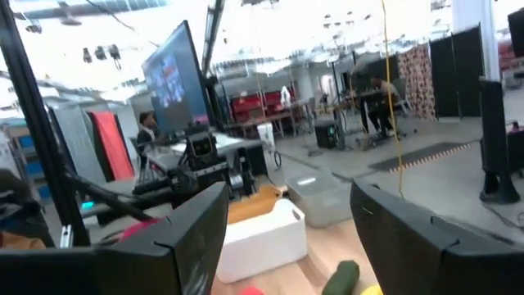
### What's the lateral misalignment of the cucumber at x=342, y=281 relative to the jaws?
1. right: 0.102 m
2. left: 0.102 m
1.

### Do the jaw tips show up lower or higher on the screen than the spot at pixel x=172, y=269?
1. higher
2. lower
1.

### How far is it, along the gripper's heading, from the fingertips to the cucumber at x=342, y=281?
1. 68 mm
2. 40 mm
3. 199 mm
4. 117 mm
3.

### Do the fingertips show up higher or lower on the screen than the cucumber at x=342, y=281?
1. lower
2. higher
2.

